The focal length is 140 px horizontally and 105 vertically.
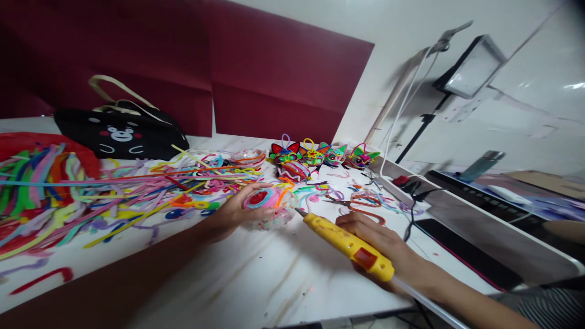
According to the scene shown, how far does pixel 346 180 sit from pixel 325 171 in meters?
0.09

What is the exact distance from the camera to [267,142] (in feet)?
1.96

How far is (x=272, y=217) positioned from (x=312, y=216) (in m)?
0.07

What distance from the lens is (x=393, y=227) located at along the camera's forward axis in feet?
1.10

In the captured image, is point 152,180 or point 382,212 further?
point 382,212

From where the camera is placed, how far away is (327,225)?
0.17m

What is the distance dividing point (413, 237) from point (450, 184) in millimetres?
865

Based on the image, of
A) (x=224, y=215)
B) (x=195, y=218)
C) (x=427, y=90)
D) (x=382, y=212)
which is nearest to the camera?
(x=224, y=215)

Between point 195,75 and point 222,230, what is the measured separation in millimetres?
597

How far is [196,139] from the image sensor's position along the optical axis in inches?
22.40

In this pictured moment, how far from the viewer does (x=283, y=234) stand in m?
0.28

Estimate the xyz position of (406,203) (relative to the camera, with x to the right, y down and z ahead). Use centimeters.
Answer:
(31.6, 14.3, 41.3)

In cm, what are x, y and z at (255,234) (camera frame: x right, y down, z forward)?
(-8.2, 17.2, 27.3)

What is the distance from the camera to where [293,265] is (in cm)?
23.0

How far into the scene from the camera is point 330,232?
0.531 ft

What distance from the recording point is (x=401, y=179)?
47.3cm

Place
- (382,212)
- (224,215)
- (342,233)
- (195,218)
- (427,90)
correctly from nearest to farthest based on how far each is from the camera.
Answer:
1. (342,233)
2. (224,215)
3. (195,218)
4. (382,212)
5. (427,90)

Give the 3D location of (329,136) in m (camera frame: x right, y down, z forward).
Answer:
(0.142, -0.181, 0.643)

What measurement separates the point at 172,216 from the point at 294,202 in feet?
0.77

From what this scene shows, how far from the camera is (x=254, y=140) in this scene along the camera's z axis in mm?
596

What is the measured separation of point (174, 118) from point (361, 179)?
717 millimetres

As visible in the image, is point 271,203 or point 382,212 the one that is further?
point 382,212

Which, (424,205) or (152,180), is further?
(424,205)
